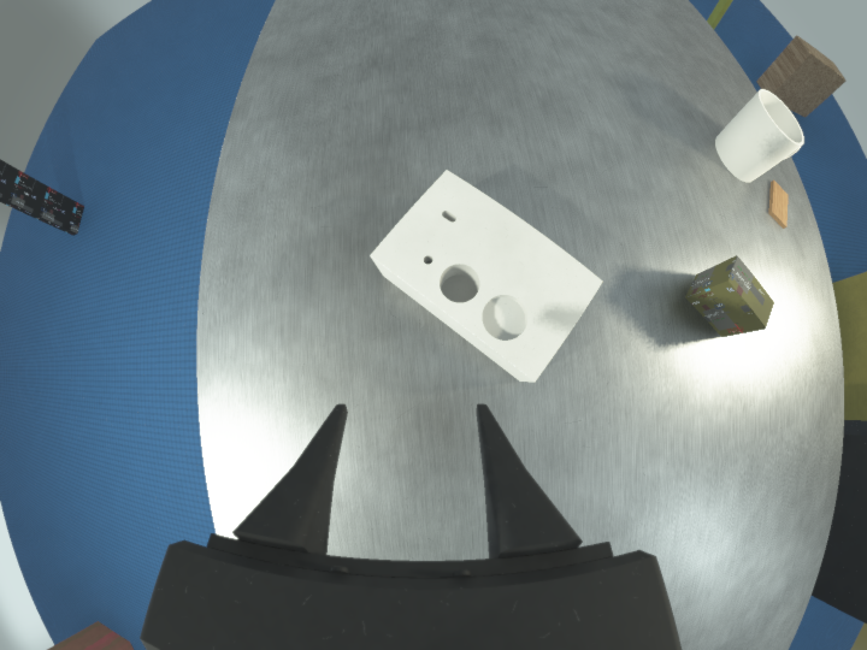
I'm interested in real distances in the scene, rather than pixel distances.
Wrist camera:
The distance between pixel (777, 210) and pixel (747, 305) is 0.238 m.
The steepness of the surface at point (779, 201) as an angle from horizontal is 1°.
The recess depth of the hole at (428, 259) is 0.012 m.
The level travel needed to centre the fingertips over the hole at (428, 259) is 0.094 m.
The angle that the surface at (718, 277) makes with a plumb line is 0°.
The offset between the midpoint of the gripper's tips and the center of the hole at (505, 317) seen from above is 0.076 m.
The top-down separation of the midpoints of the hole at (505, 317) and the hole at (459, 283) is 0.039 m.
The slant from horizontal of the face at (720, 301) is 90°.
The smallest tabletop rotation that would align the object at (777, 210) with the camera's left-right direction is 58°.
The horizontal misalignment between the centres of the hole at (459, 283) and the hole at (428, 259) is 0.028 m.
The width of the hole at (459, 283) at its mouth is 0.028 m.
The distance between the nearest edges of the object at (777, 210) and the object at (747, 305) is 0.180 m.
